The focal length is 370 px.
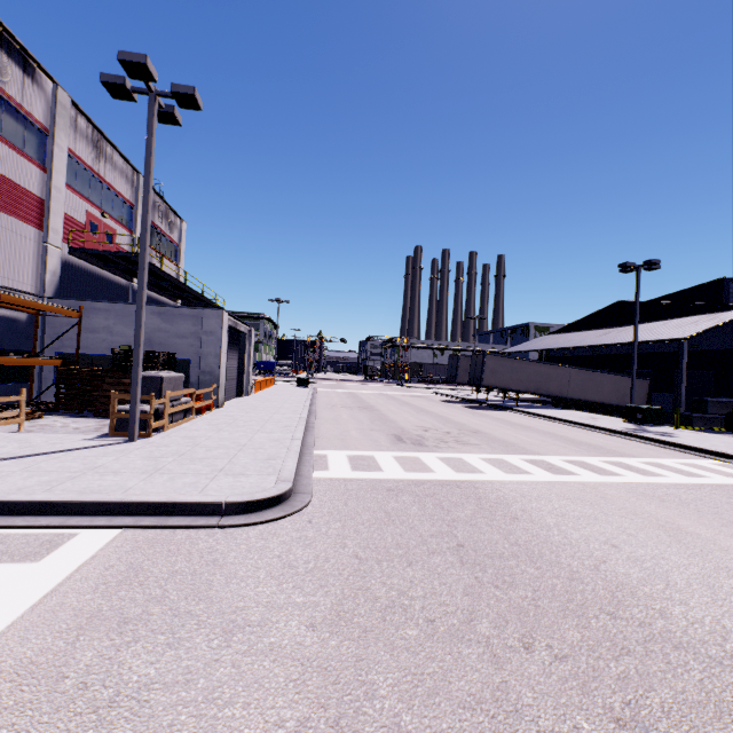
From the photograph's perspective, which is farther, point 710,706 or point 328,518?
point 328,518

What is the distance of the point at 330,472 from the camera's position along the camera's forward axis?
9164 mm

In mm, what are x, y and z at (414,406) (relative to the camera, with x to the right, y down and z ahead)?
(3682, 3061, 28391)

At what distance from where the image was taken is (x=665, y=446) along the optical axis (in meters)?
15.5

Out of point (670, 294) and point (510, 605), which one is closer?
point (510, 605)

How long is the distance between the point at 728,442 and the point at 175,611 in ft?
71.7

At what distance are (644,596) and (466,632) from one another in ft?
8.40

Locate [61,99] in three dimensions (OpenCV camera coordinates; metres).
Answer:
(-14.50, -12.70, 17.41)

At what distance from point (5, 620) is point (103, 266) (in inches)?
912

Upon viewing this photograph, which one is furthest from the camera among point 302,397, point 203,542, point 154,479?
point 302,397

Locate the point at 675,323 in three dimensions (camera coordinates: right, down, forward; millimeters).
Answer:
(23542, -3276, 27953)

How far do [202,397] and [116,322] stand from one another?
588 centimetres

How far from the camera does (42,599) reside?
3879 millimetres

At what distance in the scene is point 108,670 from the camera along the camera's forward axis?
10.0 feet

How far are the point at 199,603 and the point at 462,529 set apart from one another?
4.09 meters

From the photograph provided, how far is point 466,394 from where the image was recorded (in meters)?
44.2

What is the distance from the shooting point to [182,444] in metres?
10.1

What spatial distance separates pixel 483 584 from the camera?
181 inches

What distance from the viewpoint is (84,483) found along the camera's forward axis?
6.65 metres

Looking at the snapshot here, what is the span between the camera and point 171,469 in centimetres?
784

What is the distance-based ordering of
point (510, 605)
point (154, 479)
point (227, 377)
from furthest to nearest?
point (227, 377), point (154, 479), point (510, 605)

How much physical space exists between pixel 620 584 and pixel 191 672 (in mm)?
5070

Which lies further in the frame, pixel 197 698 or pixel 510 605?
pixel 510 605
